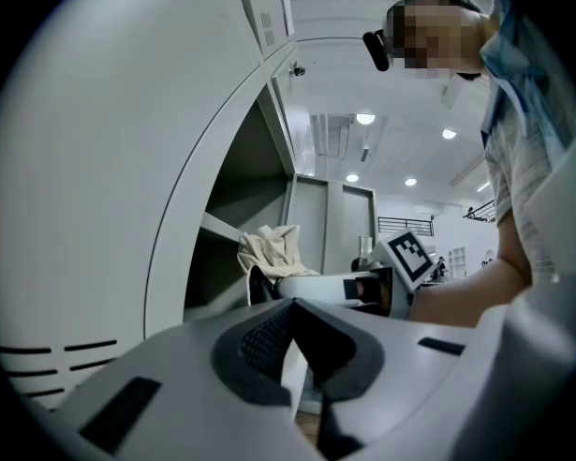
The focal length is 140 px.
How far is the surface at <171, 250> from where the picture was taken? About 77 millimetres.
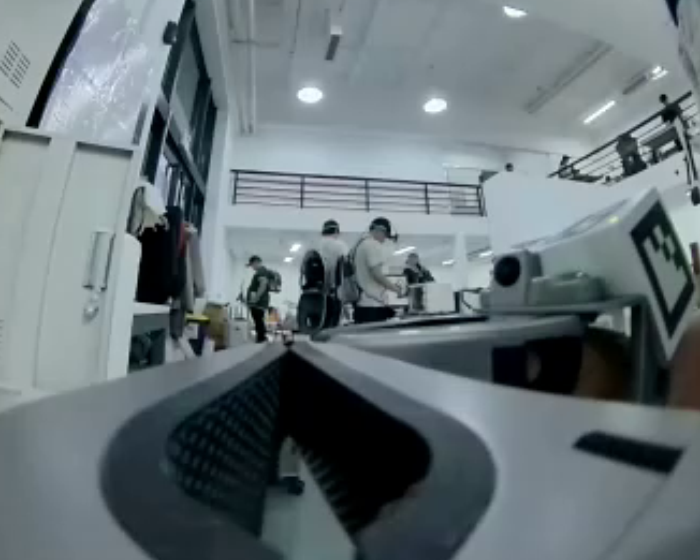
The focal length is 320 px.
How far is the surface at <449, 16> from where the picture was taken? About 2957 millimetres.
